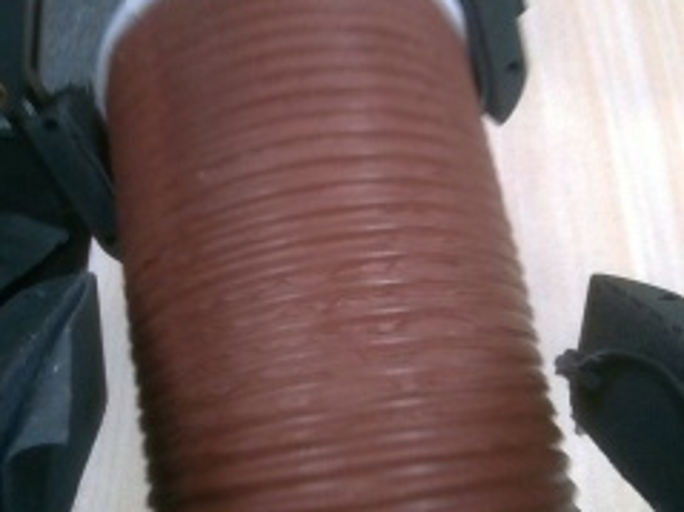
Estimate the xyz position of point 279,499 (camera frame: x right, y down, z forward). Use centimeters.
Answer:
(-0.8, 3.1, 7.7)

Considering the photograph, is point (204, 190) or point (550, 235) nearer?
point (204, 190)

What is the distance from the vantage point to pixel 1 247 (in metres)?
0.306

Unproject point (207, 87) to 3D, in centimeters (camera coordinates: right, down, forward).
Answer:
(-2.2, -2.7, 9.8)

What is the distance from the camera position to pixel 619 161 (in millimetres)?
247

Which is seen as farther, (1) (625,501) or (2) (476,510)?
(1) (625,501)

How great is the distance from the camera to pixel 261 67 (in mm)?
97

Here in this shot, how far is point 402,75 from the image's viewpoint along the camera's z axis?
104 mm

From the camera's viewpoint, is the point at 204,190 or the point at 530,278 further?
the point at 530,278

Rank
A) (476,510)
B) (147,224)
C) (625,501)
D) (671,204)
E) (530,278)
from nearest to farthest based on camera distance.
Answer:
(476,510), (147,224), (625,501), (530,278), (671,204)

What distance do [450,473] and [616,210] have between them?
0.187 meters

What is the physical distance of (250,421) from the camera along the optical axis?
0.081 meters

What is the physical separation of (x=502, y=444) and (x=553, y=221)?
0.162 meters

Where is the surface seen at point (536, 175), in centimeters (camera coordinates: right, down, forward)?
(7.1, -3.0, 23.9)

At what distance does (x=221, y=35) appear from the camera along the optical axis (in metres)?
0.100

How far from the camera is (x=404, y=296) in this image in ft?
0.285

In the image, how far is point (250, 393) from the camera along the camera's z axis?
8.2 centimetres

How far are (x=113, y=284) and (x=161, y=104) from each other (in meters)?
0.109

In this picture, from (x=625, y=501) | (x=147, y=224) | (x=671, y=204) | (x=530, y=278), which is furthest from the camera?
(x=671, y=204)

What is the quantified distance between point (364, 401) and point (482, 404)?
1.7 centimetres

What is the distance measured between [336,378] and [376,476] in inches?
0.51

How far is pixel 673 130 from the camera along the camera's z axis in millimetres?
257

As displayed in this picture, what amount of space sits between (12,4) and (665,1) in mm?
273
